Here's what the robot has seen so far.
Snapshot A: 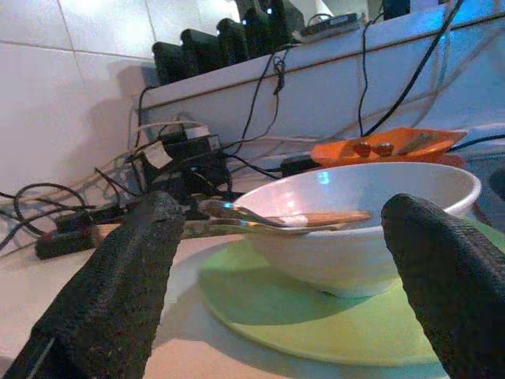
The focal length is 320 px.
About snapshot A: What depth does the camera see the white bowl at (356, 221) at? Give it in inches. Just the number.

9.7

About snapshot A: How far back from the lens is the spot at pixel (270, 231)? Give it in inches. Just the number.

6.5

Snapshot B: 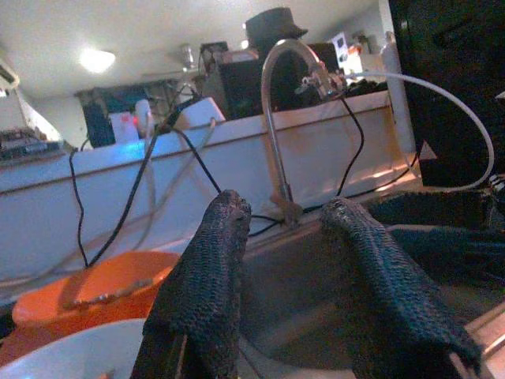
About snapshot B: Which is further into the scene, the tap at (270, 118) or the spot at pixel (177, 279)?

tap at (270, 118)

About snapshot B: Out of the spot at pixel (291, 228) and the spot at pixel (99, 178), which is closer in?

spot at pixel (99, 178)

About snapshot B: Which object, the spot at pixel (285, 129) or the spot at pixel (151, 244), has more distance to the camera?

spot at pixel (285, 129)

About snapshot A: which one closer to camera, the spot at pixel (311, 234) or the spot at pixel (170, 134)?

spot at pixel (311, 234)

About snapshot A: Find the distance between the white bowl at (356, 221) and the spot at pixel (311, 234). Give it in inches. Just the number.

4.0

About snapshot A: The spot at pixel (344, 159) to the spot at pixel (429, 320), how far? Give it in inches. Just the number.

12.7

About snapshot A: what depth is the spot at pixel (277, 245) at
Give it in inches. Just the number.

6.9

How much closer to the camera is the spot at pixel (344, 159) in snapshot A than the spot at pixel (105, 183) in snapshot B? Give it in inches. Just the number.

5.9

